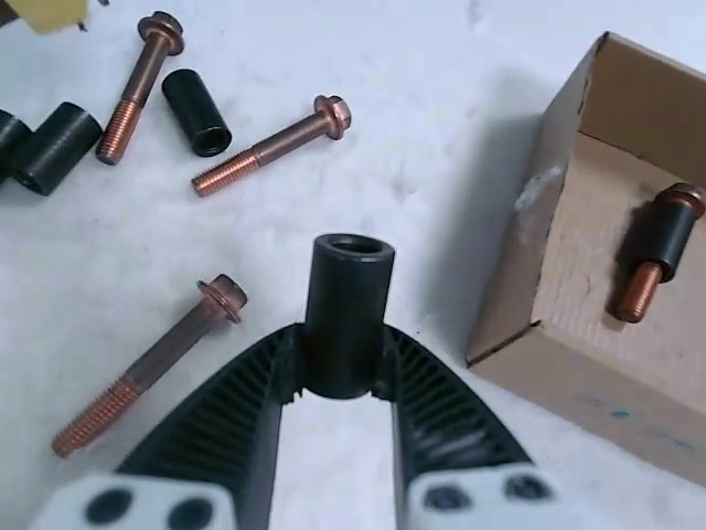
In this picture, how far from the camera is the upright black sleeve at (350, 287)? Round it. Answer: approximately 0.11 meters
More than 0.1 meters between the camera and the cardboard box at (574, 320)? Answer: yes
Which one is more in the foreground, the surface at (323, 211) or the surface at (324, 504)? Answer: the surface at (324, 504)
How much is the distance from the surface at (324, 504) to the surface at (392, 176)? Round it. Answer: approximately 0.13 meters
